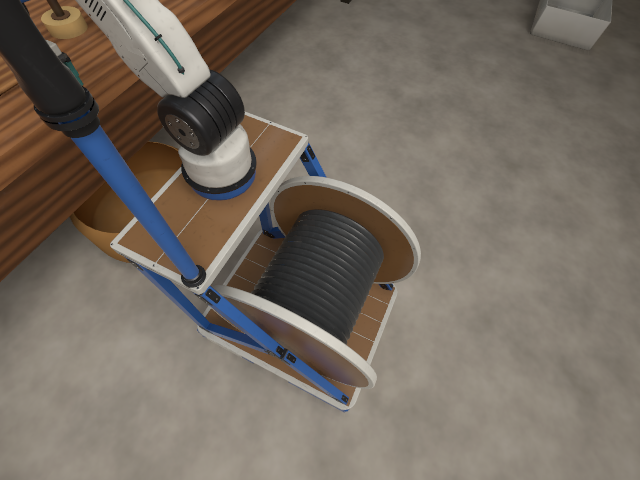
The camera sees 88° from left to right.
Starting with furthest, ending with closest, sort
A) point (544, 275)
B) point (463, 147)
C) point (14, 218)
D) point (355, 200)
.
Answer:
point (463, 147) → point (544, 275) → point (14, 218) → point (355, 200)

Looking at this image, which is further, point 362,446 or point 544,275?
point 544,275

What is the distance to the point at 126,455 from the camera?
4.037ft

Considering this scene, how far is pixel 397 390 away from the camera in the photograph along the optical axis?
4.520 feet

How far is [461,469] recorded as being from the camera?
1.251 metres

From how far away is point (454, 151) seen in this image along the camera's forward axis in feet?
6.783

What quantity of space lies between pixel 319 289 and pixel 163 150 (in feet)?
4.332

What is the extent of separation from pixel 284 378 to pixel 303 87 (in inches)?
75.61

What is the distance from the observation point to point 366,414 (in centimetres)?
132.9

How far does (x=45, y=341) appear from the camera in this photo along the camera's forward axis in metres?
1.416

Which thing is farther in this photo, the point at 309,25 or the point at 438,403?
the point at 309,25

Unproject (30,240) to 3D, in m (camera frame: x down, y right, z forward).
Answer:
(0.002, -1.005, 1.142)

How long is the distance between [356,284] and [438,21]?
2.854 metres

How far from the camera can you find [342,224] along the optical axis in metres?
1.016

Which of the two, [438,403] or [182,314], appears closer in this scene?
[438,403]

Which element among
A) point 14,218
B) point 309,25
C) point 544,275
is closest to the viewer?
point 14,218

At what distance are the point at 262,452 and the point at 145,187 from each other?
4.757 ft

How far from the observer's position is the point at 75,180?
1.205 metres

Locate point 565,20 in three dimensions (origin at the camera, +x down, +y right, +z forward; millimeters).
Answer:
(-1732, 1937, 2594)

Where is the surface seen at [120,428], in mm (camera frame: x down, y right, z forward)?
(729, -772, 1272)

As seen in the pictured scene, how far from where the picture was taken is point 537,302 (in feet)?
5.233

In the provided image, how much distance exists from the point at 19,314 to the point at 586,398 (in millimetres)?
2494

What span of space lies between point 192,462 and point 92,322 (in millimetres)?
747
